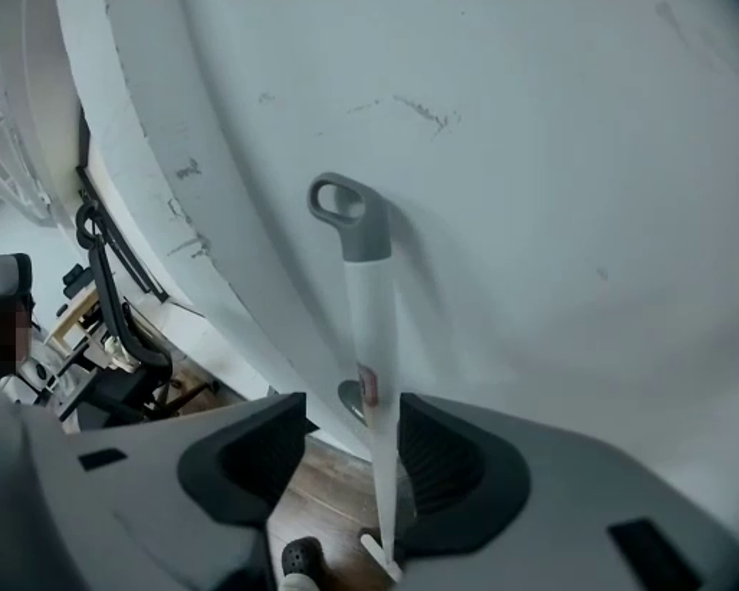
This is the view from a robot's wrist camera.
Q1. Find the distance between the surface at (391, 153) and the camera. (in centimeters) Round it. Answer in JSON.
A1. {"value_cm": 7}

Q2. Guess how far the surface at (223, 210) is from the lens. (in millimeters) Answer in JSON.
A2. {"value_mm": 101}

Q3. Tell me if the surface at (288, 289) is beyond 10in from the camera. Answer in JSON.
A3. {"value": false}

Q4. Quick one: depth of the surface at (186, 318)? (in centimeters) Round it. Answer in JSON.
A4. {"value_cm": 149}

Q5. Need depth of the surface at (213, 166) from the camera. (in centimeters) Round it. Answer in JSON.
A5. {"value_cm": 9}

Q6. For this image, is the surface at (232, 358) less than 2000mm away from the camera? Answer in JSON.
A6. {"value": true}

